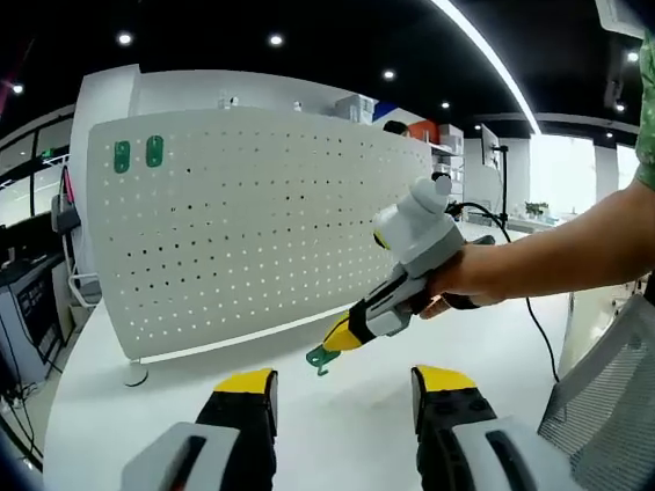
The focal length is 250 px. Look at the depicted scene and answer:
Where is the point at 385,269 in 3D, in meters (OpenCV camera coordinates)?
(0.131, 0.053, 0.542)

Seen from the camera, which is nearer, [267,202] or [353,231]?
[267,202]

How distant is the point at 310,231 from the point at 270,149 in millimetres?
151

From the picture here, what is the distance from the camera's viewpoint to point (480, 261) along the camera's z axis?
193mm

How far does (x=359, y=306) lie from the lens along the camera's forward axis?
0.855 ft

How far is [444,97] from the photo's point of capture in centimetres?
340.3

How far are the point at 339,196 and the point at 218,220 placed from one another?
215 mm

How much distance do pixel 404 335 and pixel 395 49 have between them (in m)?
3.375

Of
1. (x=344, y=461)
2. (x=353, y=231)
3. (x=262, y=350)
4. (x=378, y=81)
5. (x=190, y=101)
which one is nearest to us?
(x=344, y=461)

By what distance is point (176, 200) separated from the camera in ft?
0.952

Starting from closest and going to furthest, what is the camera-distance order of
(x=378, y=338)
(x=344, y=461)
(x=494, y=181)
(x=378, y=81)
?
(x=344, y=461) < (x=378, y=338) < (x=378, y=81) < (x=494, y=181)

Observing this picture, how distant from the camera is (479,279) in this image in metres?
0.191

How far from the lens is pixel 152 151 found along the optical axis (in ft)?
0.834

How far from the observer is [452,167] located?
170.33 inches

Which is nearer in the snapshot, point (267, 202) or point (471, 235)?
point (267, 202)

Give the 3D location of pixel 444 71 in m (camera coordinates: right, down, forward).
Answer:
(1.680, -2.622, 2.639)

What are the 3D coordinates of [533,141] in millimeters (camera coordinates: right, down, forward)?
(4570, -2420, 3652)

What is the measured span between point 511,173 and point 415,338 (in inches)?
230.15

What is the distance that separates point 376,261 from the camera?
0.520 meters

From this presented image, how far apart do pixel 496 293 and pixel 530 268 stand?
4.3 centimetres

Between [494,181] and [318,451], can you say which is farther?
[494,181]

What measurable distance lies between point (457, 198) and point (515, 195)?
1.631 meters

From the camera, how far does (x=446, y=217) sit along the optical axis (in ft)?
0.653
